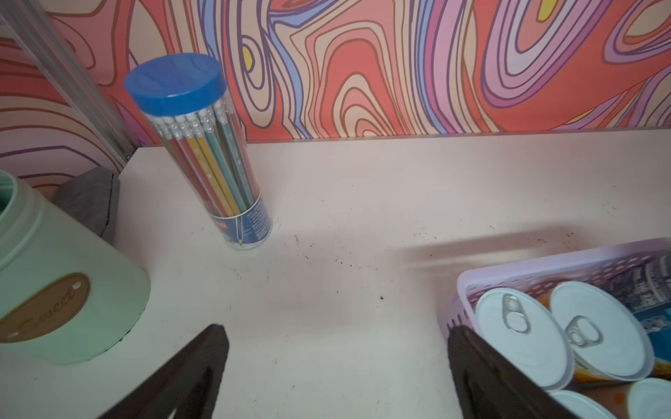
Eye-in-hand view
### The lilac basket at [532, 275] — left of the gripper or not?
No.

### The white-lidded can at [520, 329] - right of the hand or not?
Yes.

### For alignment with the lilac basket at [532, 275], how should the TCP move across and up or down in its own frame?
Right by 19 cm, then down by 7 cm.

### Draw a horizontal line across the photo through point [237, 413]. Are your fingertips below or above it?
Above.

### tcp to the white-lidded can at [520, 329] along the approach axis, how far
8 cm.

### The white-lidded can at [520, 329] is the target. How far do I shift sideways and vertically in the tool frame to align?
Right by 16 cm, then down by 10 cm.

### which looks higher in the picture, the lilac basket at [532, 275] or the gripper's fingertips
The lilac basket at [532, 275].

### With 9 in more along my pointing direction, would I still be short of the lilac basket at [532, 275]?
No.

